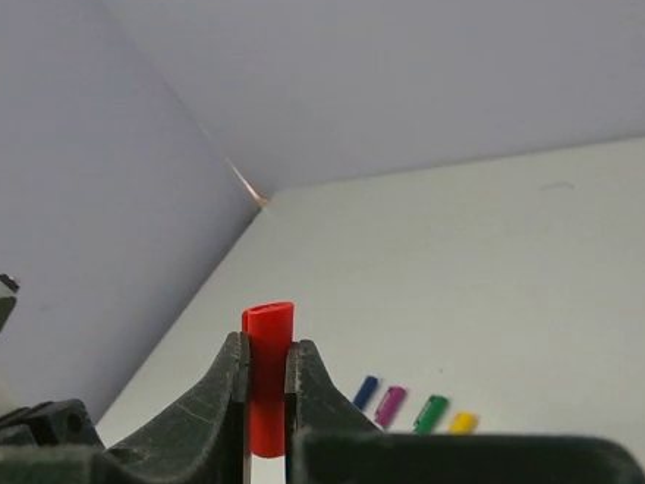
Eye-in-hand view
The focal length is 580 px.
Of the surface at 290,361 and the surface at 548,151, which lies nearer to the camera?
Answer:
The surface at 290,361.
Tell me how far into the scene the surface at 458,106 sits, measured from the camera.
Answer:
70.6 centimetres.
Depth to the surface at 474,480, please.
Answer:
3.2 centimetres.
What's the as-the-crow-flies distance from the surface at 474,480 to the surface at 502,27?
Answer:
64.5 centimetres.
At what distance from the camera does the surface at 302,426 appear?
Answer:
8.6 centimetres.
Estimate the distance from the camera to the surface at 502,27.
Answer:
60.9 centimetres.
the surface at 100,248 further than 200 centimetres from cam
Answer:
No.
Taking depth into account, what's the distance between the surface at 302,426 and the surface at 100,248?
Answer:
80.8 centimetres.
